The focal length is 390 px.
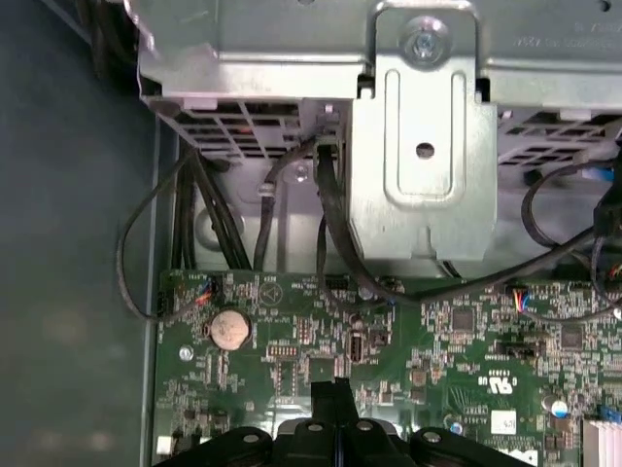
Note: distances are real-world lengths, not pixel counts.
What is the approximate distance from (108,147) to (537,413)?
24.4 centimetres

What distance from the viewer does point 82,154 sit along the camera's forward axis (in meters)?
0.140

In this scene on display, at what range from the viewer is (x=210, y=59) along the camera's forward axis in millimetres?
129

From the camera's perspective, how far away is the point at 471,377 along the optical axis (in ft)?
0.663

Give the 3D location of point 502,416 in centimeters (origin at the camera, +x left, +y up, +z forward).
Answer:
(-10.2, -9.4, 20.1)

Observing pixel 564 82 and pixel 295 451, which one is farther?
pixel 564 82

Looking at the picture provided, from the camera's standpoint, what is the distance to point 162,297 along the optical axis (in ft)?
0.657

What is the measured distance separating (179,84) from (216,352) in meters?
0.135

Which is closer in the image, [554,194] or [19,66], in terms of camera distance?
[19,66]

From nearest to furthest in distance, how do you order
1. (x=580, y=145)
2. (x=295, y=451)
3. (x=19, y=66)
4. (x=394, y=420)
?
1. (x=295, y=451)
2. (x=19, y=66)
3. (x=580, y=145)
4. (x=394, y=420)

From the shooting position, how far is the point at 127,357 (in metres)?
0.179

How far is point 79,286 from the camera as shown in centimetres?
13.9

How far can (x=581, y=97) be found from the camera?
0.422ft

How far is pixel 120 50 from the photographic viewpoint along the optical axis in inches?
5.23

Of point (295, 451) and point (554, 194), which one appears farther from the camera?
point (554, 194)

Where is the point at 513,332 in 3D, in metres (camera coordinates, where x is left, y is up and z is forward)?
(-0.108, -0.050, 0.203)

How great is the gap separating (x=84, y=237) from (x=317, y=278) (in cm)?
11.0

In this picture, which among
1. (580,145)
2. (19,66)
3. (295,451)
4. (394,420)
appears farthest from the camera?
(394,420)

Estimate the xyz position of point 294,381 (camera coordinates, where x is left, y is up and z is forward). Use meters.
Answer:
(0.007, -0.076, 0.203)

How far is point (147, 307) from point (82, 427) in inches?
2.53

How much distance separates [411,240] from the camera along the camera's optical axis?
0.125 meters

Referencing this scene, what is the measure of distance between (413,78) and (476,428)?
17.8cm
